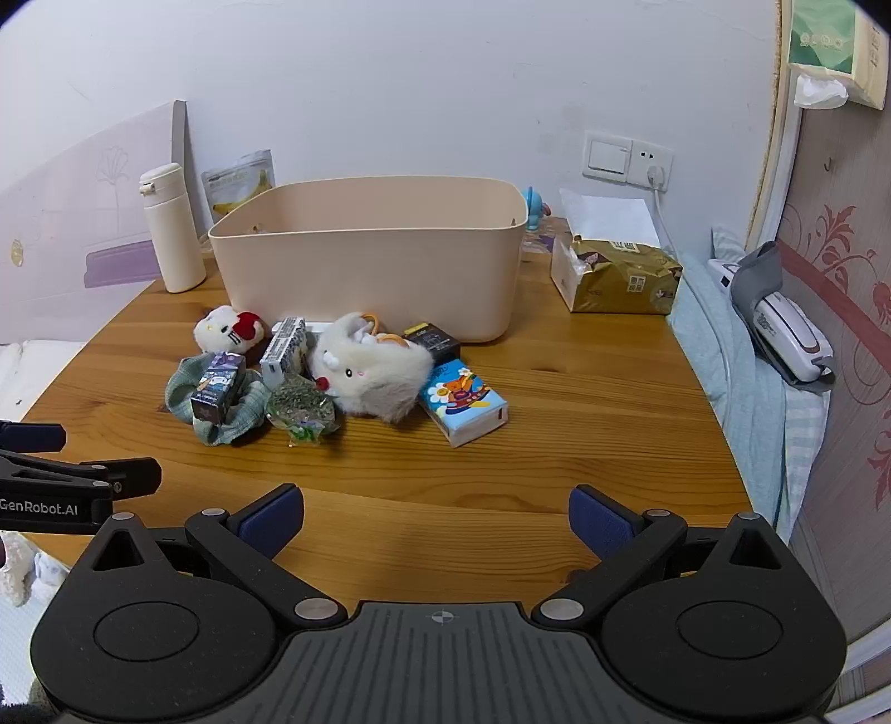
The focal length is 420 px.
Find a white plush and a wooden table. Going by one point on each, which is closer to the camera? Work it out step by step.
White plush: at (373, 367), depth ≈ 28.1 cm
Wooden table: at (584, 390), depth ≈ 34.4 cm
Depths: 28.1 < 34.4
Answer: white plush
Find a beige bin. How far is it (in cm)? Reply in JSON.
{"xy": [367, 267], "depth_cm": 31.6}
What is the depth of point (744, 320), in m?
0.470
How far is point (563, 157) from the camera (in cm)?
64.8
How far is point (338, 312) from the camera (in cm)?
34.8
